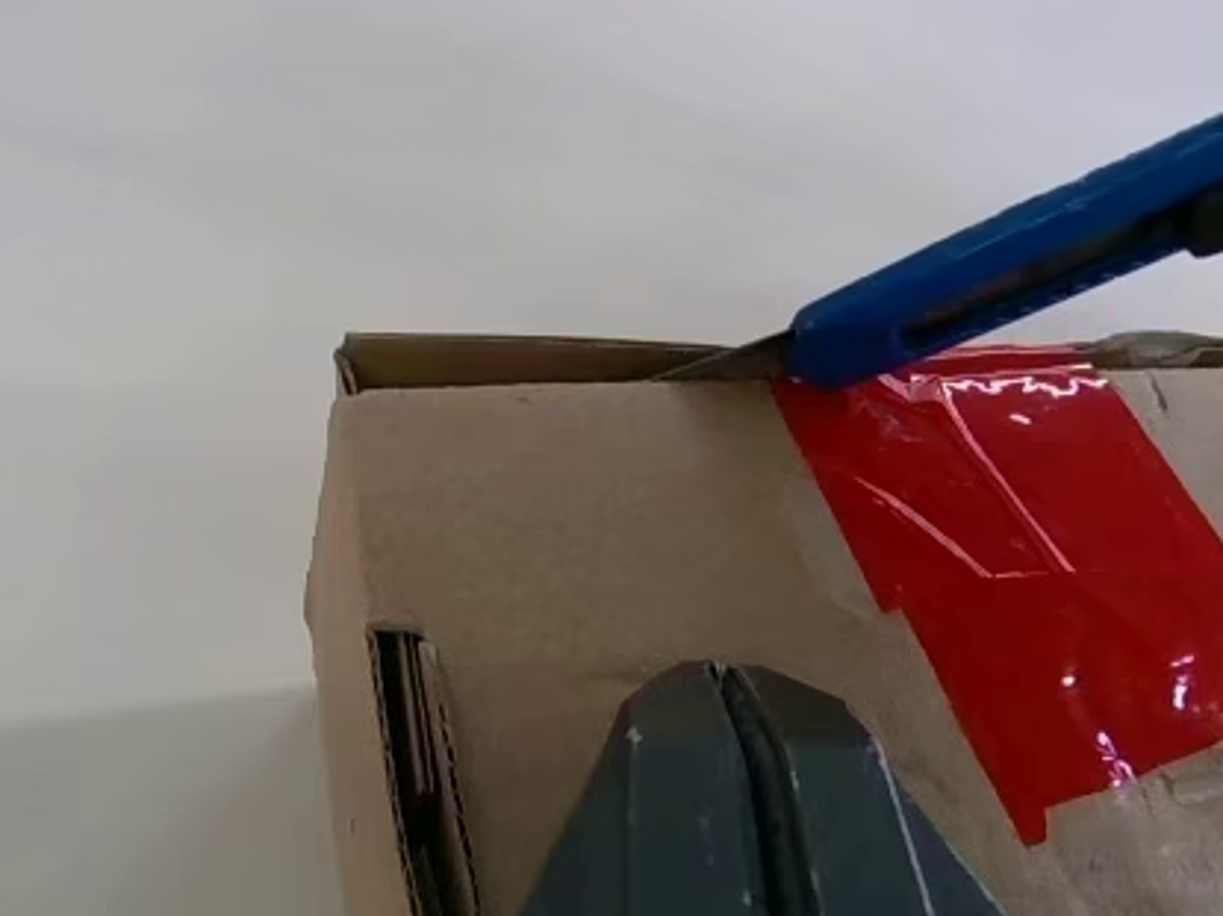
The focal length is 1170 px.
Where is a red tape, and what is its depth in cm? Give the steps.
Pixel: (1097, 637)
Edges: (927, 363), (1169, 760)
Apparent size = √((1169 - 927)² + (760 - 363)²) = 465 px
True size ≈ 4.9 cm
Depth = focal length × true size / apparent size = 1170 × 4.9 / 465 = 12.3 cm
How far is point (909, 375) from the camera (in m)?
0.128
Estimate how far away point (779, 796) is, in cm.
7.8
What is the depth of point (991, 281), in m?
0.120
